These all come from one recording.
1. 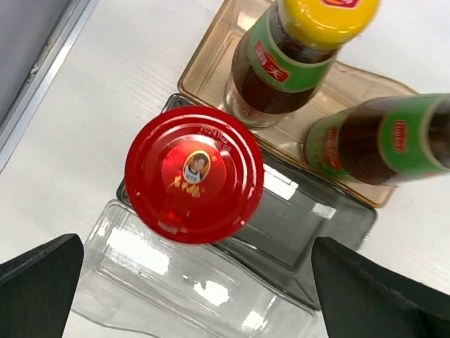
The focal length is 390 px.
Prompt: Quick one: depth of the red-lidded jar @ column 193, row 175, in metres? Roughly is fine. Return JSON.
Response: {"value_m": 0.18}

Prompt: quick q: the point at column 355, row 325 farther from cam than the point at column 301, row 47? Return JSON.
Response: {"value": false}

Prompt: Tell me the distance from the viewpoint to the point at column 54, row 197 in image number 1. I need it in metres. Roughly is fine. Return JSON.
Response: {"value_m": 0.31}

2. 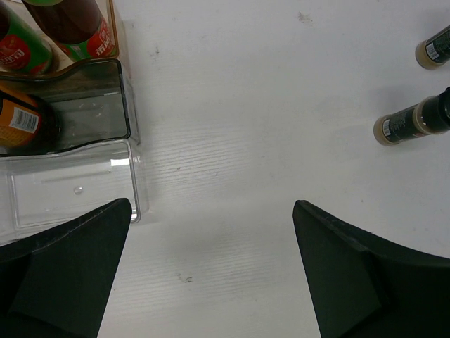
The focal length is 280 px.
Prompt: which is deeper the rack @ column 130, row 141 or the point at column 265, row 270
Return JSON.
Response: {"value": "point at column 265, row 270"}

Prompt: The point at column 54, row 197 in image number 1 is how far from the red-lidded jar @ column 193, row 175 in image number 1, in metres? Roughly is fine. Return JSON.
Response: {"value_m": 0.18}

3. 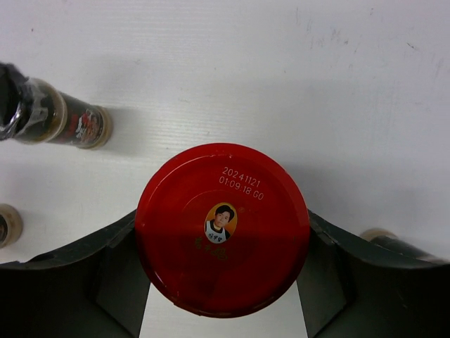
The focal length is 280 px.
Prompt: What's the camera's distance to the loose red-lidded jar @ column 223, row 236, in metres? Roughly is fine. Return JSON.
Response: {"value_m": 0.10}

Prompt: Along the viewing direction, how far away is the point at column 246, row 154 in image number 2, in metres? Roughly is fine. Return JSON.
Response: {"value_m": 0.33}

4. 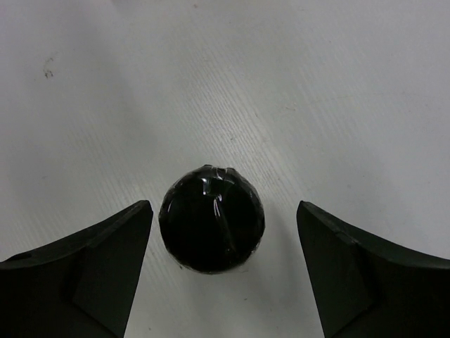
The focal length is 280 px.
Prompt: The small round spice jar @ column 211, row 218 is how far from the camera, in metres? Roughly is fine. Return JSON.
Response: {"value_m": 0.10}

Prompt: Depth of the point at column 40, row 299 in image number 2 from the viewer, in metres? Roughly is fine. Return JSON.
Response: {"value_m": 0.08}

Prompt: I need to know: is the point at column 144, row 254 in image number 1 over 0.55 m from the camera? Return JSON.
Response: {"value": false}

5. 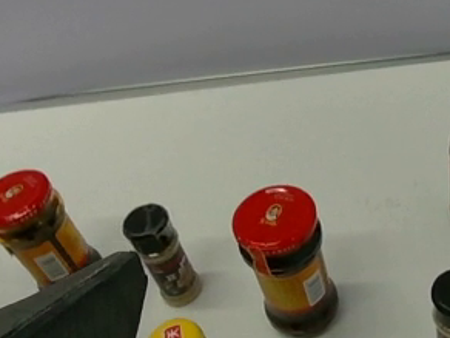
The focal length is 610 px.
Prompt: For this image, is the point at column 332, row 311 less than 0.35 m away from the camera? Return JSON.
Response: {"value": false}

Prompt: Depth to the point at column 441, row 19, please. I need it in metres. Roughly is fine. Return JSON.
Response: {"value_m": 0.76}

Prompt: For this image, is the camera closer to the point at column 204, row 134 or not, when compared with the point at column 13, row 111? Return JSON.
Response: {"value": true}

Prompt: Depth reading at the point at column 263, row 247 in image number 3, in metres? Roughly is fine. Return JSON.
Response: {"value_m": 0.10}

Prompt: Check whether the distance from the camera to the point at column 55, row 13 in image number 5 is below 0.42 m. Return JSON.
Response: {"value": false}

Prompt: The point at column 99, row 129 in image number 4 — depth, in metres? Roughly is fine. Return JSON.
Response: {"value_m": 0.21}

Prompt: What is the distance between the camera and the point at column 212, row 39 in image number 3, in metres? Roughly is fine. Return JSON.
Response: {"value_m": 0.24}

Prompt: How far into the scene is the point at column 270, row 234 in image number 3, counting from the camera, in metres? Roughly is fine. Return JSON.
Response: {"value_m": 0.10}

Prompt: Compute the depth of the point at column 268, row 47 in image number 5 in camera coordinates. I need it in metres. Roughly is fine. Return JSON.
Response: {"value_m": 0.83}

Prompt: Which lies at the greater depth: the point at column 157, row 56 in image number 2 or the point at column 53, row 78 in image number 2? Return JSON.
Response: {"value": "point at column 157, row 56 in image number 2"}

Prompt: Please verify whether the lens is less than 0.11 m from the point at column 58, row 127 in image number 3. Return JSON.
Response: {"value": false}

